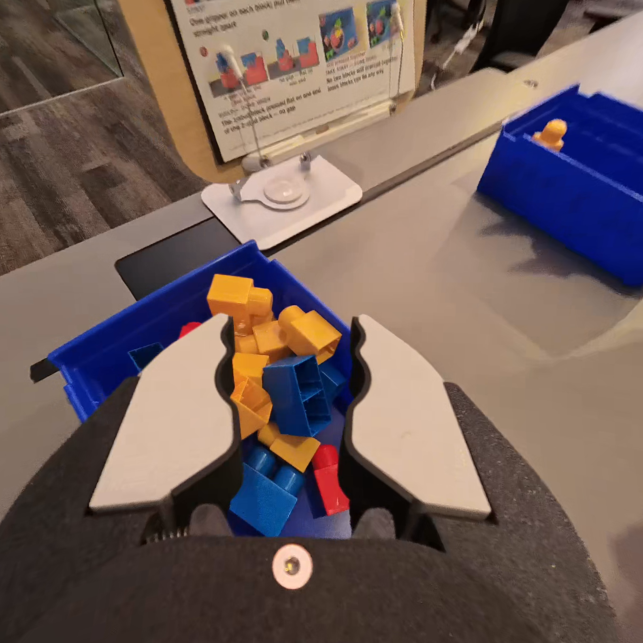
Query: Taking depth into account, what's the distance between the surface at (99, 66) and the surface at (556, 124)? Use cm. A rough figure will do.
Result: 293 cm.
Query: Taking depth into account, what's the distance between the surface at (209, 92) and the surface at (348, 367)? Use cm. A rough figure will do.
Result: 28 cm.
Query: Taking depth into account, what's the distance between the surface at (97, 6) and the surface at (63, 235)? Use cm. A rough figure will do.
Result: 251 cm.
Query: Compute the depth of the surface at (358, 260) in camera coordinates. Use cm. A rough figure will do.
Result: 48 cm.
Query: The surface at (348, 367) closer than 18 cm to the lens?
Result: No.
